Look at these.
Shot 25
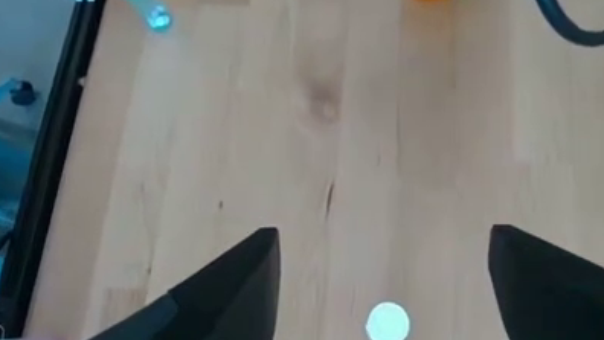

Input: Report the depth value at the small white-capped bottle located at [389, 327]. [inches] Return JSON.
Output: {"estimate_in": 11.9}
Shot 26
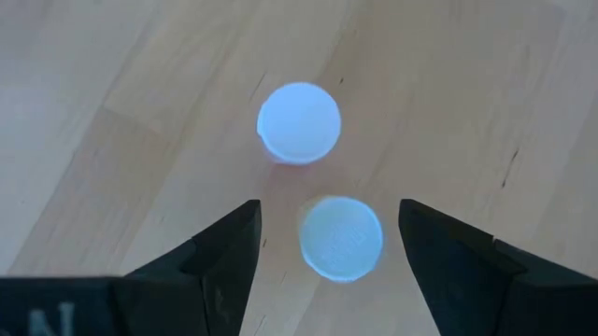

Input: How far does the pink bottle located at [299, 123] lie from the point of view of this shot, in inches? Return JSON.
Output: {"estimate_in": 3.7}
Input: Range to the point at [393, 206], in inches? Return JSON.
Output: {"estimate_in": 6.2}
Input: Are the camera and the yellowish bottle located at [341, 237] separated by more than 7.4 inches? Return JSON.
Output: {"estimate": false}
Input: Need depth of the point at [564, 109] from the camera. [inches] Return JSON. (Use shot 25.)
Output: {"estimate_in": 15.2}
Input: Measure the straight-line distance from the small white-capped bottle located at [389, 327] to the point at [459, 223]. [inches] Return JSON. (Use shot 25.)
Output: {"estimate_in": 4.5}
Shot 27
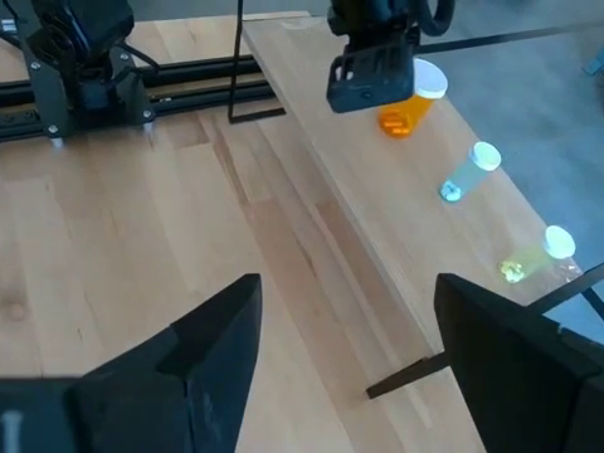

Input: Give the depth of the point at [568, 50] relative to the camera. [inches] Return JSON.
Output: {"estimate_in": 105.2}
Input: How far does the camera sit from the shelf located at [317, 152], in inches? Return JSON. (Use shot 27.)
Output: {"estimate_in": 15.2}
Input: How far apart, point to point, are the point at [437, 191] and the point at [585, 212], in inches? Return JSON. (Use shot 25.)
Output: {"estimate_in": 4.5}
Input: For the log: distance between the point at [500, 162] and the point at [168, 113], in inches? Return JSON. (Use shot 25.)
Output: {"estimate_in": 11.3}
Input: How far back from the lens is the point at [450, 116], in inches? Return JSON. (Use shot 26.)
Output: {"estimate_in": 6.4}
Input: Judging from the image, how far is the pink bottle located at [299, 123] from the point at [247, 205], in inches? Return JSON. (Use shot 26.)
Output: {"estimate_in": 1.3}
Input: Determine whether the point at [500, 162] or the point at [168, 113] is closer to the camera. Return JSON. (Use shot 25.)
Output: {"estimate": "point at [500, 162]"}
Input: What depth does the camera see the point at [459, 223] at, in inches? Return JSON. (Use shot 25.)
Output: {"estimate_in": 14.7}
